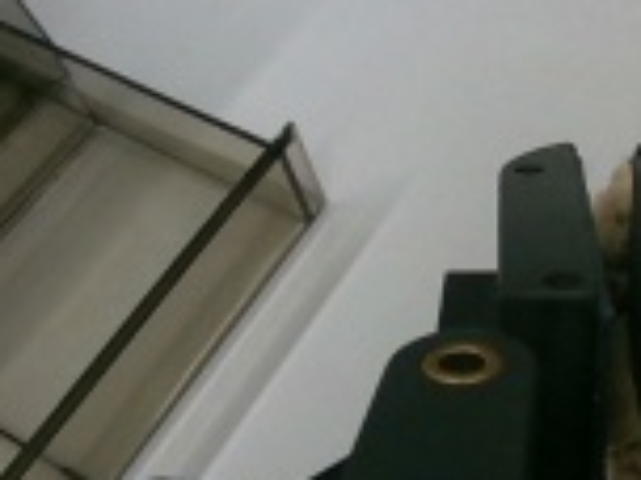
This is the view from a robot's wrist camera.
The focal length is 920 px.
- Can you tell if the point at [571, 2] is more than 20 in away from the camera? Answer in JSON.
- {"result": false}
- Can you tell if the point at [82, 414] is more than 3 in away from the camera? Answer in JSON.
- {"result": true}
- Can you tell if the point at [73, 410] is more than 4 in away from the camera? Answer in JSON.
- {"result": true}
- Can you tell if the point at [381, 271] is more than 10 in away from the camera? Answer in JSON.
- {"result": false}
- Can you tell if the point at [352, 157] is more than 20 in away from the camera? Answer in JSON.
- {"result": false}
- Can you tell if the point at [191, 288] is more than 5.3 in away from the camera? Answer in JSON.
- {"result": true}
